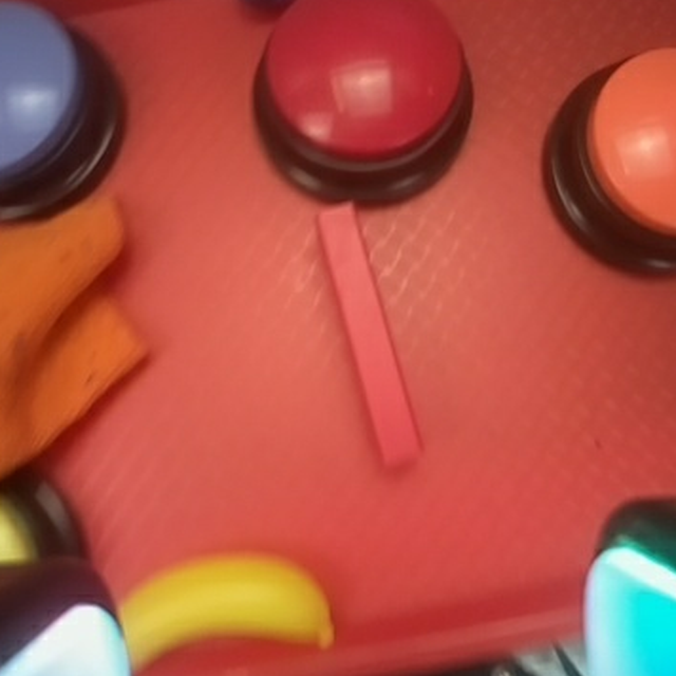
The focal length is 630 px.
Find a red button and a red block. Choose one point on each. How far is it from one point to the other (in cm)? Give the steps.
Red button: pixel (363, 80), depth: about 23.4 cm
Red block: pixel (367, 333), depth: about 24.5 cm
Gap in the image plane: about 9.5 cm
Depth gap = 24.5 - 23.4 = 1.1 cm
Total distance = sqrt(gap in the image plane^2 + depth gap^2) = sqrt(9.5^2 + 1.1^2) = 9.6 cm
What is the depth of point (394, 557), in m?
0.256
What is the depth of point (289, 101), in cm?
23.7
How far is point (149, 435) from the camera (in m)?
0.258
